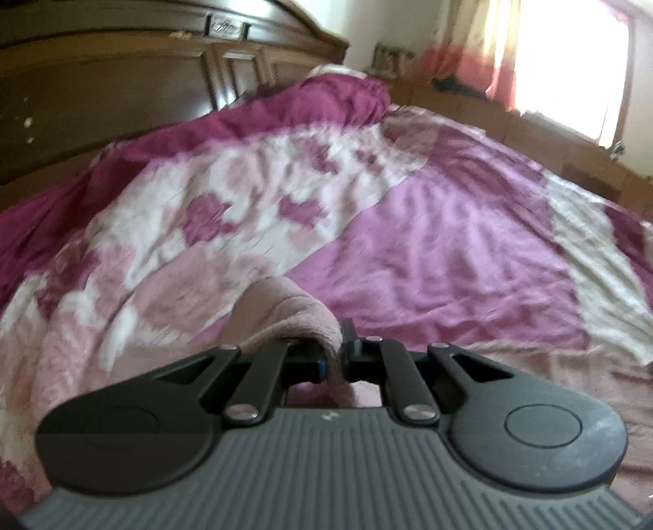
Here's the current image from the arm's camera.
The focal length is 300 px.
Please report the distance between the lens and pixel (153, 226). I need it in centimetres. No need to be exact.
around 32 centimetres

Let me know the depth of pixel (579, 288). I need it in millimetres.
around 417 millimetres

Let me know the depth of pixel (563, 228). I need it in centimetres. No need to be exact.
around 62 centimetres

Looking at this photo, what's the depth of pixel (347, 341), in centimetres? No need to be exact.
around 11 centimetres

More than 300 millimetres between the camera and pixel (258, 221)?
yes

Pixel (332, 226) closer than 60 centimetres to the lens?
yes

